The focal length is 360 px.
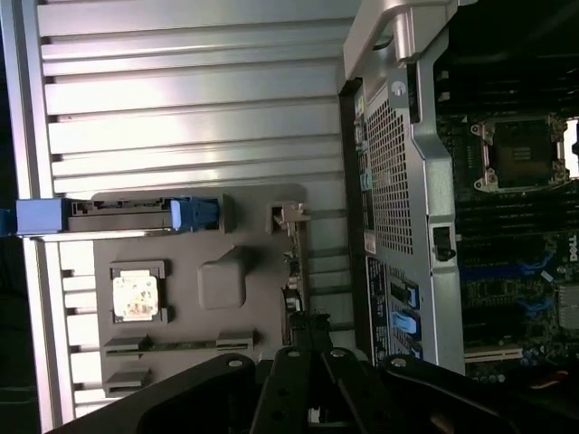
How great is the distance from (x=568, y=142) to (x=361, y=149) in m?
0.21

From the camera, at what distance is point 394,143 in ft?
0.81

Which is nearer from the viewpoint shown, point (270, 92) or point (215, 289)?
point (215, 289)

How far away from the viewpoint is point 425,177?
7.96 inches

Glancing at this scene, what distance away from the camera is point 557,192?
1.168 ft

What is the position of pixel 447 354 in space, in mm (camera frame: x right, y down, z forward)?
(92, 77, 205)

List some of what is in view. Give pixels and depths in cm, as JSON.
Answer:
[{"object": "gpu", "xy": [295, 285], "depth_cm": 30.0}]

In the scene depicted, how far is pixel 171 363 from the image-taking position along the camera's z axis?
1.179 ft

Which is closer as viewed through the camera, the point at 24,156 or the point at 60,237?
the point at 60,237

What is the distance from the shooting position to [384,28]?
225mm

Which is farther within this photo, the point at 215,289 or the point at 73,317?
the point at 73,317

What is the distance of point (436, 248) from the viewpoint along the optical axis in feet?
0.67

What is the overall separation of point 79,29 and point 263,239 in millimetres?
285

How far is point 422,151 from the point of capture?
0.21 meters

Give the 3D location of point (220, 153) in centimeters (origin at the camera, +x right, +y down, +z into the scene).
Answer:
(-7.0, -7.0, 36.6)

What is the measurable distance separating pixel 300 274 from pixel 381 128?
5.16 inches

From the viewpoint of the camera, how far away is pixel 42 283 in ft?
1.20

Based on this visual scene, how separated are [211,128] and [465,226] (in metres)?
0.28
